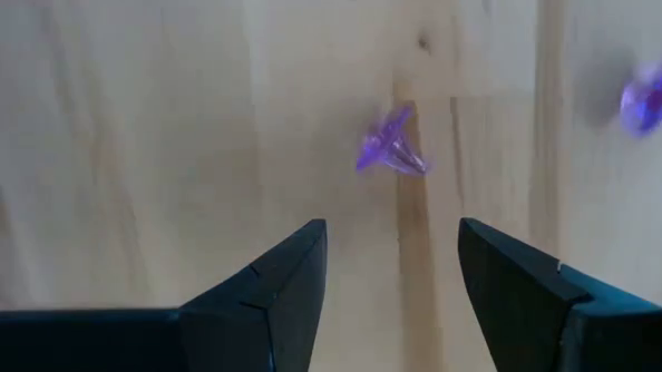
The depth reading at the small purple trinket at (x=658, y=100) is eleven centimetres.
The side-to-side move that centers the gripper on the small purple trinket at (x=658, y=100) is eight centimetres right.
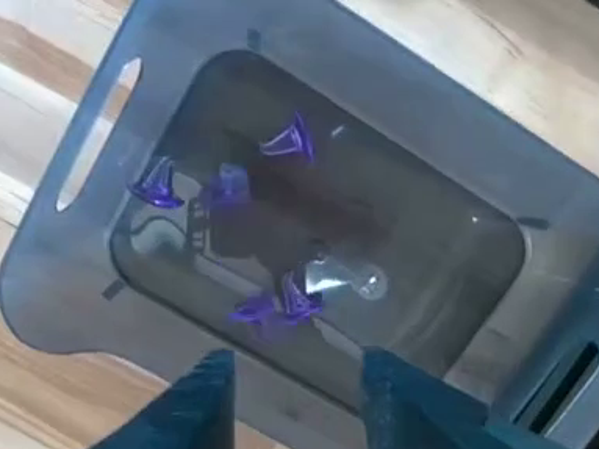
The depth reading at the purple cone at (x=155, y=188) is twenty-three centimetres.
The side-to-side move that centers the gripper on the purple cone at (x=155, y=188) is six centimetres left.
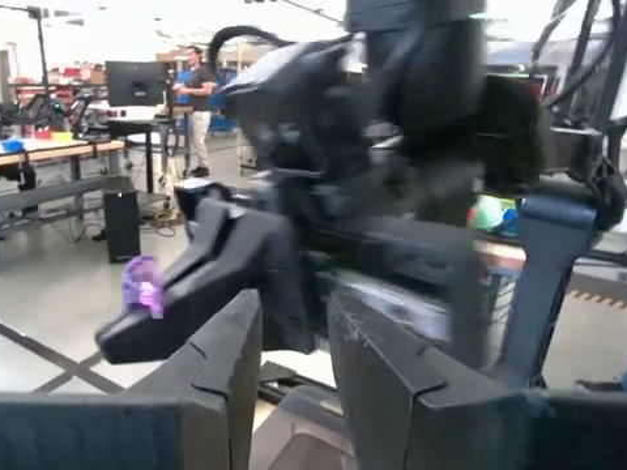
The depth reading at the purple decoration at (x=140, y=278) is seventeen centimetres.
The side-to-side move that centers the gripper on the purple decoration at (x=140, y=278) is six centimetres left.
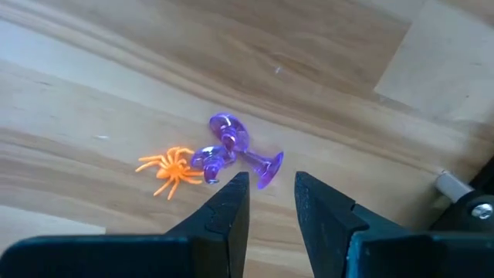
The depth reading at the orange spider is fourteen centimetres.
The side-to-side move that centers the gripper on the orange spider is five centimetres left.
